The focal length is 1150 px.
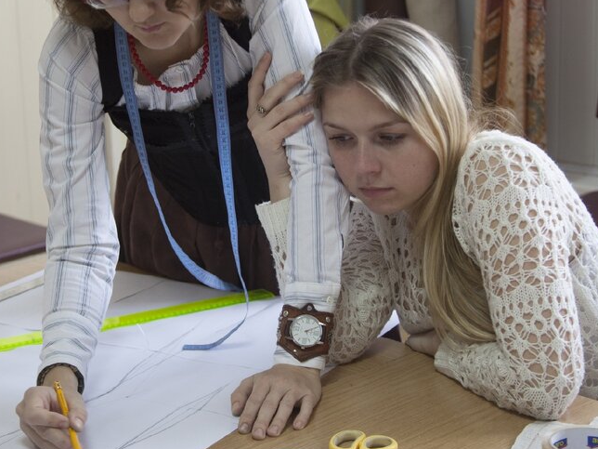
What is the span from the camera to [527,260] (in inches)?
56.6

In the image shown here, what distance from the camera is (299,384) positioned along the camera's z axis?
4.90 ft

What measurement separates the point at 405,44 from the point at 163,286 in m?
0.69

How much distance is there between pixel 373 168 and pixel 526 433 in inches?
15.7

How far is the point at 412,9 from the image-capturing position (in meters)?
3.85

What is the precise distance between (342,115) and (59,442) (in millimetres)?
565

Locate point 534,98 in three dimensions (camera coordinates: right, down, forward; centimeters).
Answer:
(73, -39, 356)

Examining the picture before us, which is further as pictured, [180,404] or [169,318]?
[169,318]

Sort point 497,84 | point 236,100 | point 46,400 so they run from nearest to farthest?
point 46,400 → point 236,100 → point 497,84

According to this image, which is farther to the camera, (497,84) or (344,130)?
(497,84)

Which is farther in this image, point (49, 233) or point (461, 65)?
point (461, 65)

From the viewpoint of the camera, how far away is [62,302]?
1648mm

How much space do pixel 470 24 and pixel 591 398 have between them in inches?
99.2

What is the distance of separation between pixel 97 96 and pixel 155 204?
1.03ft

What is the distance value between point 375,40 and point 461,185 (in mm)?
236

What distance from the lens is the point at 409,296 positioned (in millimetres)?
1694

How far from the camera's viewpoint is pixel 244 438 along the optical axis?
1.43 m

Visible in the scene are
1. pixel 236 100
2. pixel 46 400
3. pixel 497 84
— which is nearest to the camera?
pixel 46 400

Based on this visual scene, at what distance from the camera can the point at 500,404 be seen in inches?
57.7

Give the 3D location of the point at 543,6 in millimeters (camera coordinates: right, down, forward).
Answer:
(746, -663, 3513)

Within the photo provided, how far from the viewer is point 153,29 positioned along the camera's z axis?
5.00 feet

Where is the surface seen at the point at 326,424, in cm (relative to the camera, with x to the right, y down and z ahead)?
(3, 25, 145)

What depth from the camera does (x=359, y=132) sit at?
5.11ft
